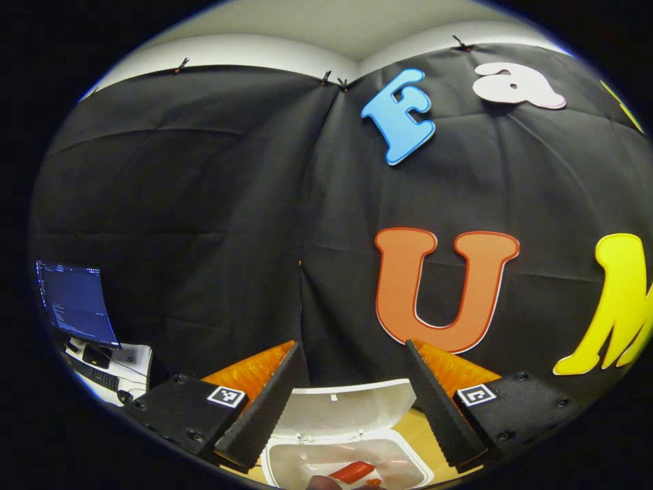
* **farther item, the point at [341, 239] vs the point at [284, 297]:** point at [284, 297]
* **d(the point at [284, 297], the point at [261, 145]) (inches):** 22.1
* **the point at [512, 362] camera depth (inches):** 8.6
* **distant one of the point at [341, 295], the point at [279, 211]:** point at [279, 211]
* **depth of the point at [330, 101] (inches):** 27.2
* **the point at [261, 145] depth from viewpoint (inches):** 24.9
